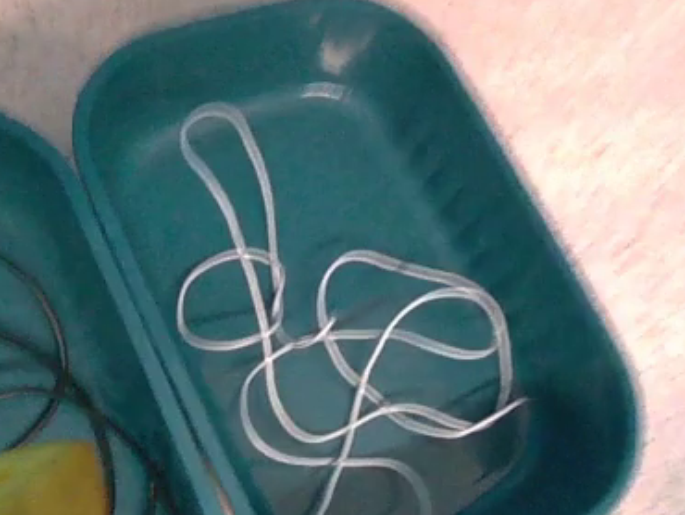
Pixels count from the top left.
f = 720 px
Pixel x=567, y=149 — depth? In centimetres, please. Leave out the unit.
40.3

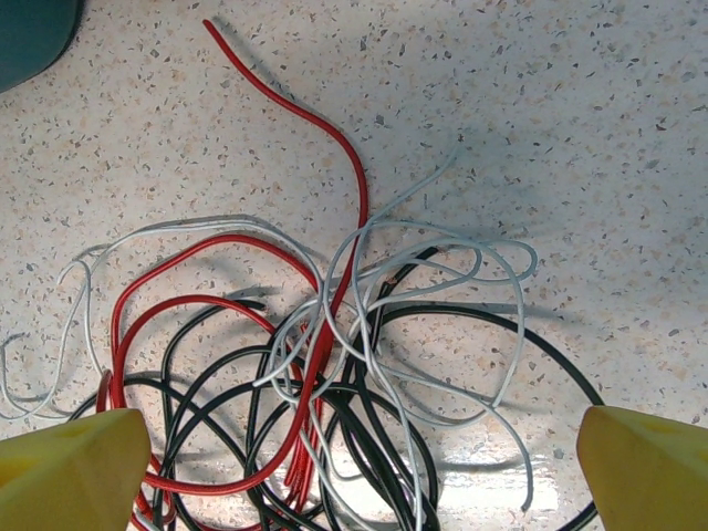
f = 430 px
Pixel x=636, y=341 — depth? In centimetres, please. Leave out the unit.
15.2

